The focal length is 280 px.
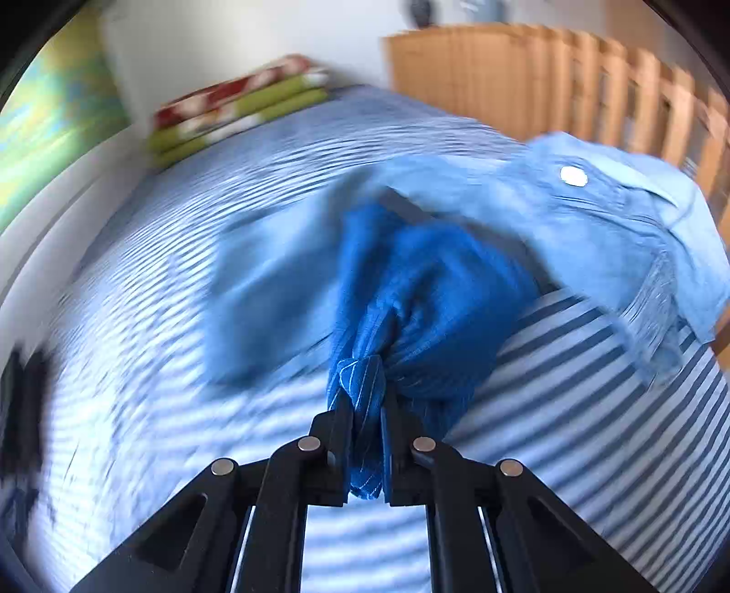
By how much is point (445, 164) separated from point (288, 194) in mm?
242

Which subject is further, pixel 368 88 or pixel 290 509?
pixel 368 88

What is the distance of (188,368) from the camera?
0.239m

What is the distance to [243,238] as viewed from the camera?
27.6cm

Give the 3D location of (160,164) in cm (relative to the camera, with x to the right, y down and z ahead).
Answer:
(-98.0, -73.2, 90.9)

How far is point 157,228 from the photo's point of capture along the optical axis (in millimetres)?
480

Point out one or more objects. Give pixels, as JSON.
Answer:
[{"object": "wooden slat rail", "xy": [548, 87]}, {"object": "blue pinstriped garment", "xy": [424, 283]}]

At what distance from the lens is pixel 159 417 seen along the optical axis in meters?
0.208

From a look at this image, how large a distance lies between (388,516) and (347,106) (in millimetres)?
1060

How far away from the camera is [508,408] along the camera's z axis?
167 millimetres

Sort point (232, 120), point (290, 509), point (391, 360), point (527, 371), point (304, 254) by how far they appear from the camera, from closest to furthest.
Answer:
point (290, 509), point (391, 360), point (527, 371), point (304, 254), point (232, 120)

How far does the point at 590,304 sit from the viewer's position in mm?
195

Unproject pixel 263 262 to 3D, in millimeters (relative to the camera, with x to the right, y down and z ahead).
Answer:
(-93, -50, 238)

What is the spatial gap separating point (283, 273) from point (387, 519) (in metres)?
0.205

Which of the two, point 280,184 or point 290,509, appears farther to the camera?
point 280,184

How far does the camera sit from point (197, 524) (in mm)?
41

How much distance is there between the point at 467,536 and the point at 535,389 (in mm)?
165

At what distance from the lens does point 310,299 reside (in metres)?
0.233
